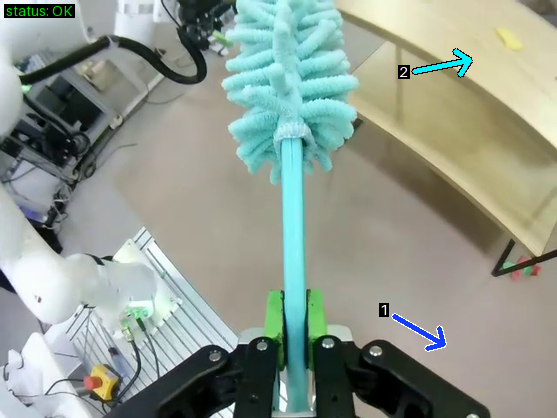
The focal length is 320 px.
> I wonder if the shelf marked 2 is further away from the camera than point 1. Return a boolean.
False
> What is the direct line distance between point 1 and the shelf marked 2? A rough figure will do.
451 millimetres.
